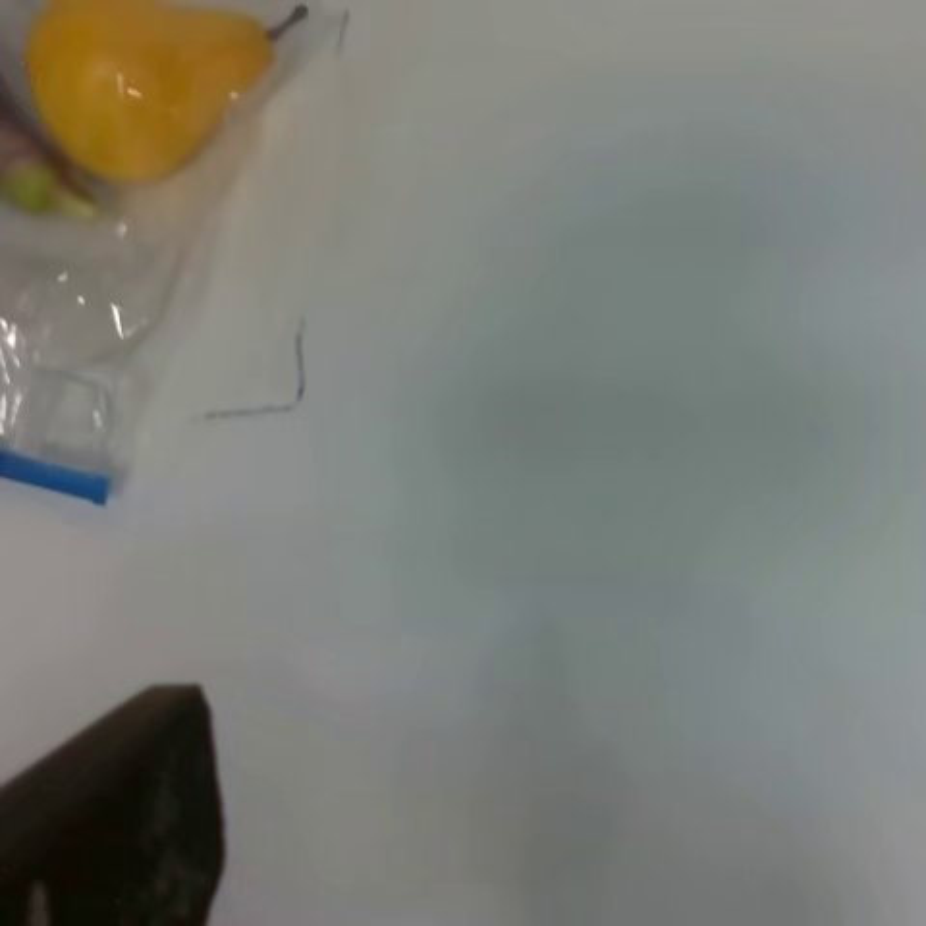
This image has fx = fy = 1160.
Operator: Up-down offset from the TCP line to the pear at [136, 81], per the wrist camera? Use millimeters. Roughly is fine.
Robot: up: 41 millimetres
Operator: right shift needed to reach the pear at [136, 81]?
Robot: no
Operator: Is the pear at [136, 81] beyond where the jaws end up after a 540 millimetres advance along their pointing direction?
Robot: no
